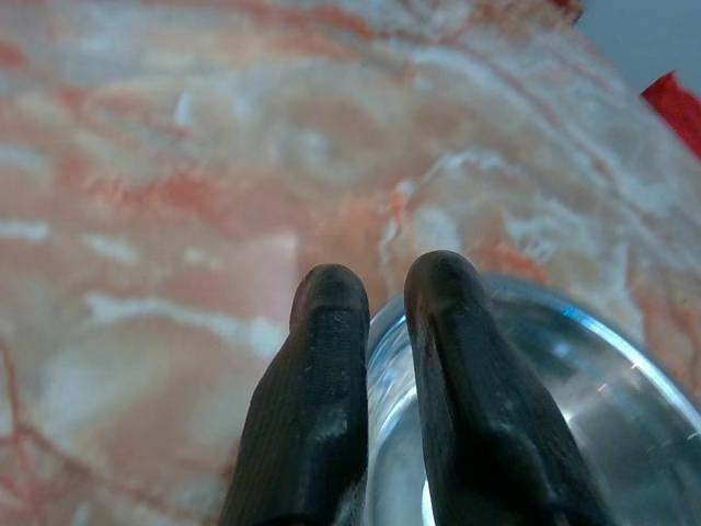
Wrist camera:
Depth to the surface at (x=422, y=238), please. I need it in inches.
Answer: 9.8 inches.
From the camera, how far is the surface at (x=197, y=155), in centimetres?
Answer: The camera is 23.2 centimetres from the surface at (x=197, y=155).
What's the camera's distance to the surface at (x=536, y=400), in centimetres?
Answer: The depth is 6.1 centimetres.
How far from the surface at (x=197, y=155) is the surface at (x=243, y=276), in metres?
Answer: I'd say 0.080 metres.
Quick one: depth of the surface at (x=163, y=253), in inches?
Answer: Somewhere near 7.4 inches.
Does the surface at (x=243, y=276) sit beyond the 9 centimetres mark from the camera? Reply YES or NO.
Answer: YES
